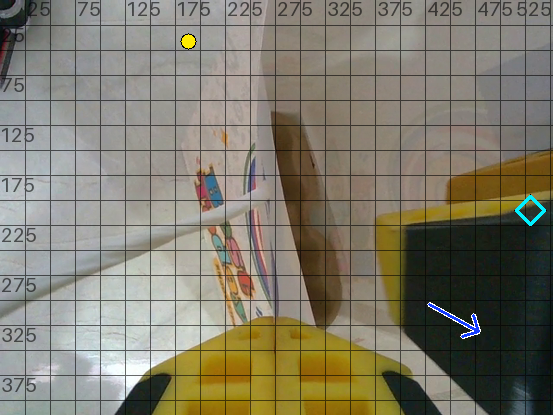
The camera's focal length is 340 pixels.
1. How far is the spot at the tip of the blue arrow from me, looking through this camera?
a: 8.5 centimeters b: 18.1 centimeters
a
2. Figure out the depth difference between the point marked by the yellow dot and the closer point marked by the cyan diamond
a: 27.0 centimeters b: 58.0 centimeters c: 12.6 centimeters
a
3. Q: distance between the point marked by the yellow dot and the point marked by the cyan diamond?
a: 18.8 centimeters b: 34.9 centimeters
b
